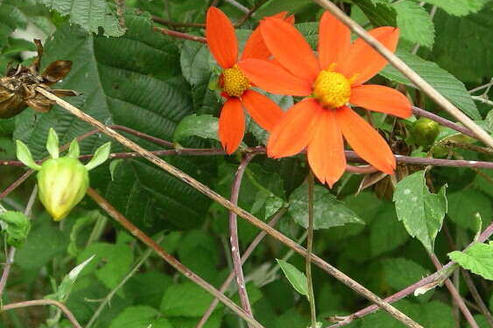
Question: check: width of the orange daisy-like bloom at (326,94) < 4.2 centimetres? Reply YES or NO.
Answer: NO.

